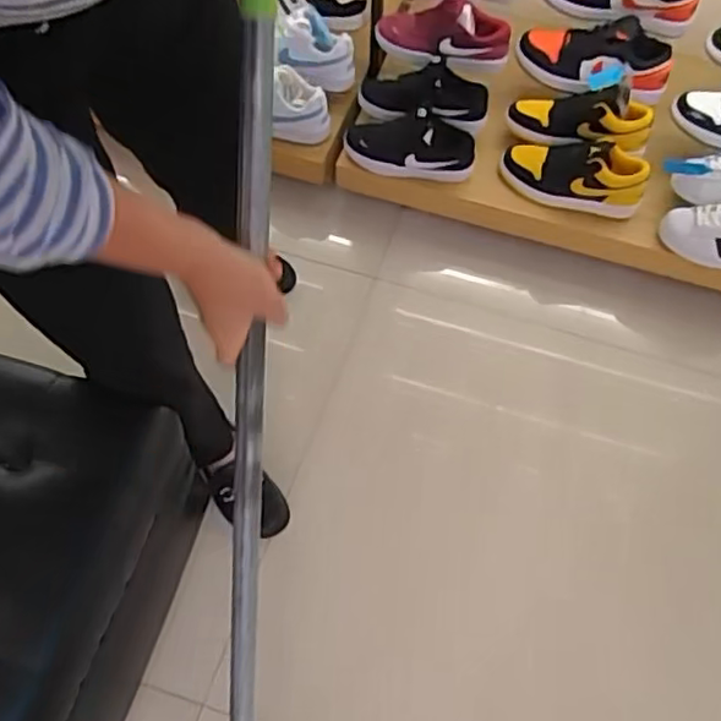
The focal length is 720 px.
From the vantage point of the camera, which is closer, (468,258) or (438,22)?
(438,22)

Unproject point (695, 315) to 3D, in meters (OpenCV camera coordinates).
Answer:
(0.666, -0.089, 1.410)

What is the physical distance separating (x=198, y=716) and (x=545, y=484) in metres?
0.687

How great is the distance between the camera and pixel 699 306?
55.81 inches

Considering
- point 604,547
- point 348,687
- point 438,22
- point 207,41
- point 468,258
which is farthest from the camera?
point 468,258

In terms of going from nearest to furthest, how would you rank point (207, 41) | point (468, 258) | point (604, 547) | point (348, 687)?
point (207, 41) < point (348, 687) < point (604, 547) < point (468, 258)

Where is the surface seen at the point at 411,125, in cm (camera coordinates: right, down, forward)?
(9.4, -42.1, 131.1)

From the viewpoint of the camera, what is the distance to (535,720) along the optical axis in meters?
1.022

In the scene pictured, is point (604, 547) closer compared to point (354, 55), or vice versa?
point (604, 547)

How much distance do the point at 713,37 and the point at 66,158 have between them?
50.12 inches

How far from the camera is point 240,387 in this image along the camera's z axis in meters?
0.612

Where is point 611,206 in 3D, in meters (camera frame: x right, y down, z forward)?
(0.470, -0.287, 1.342)

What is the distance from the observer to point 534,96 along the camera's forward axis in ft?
4.464

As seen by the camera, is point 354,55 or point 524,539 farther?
point 354,55

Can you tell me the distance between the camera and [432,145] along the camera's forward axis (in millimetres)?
1322

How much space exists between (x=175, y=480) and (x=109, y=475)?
0.320 ft

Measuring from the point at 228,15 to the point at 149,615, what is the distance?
728mm

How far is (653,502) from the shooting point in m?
1.241

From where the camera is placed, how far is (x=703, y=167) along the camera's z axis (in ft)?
4.228

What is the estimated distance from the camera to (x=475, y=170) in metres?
1.399

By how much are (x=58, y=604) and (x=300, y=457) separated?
0.530 metres

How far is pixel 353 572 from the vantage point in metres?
1.155

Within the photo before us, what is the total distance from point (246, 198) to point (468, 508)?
825 mm
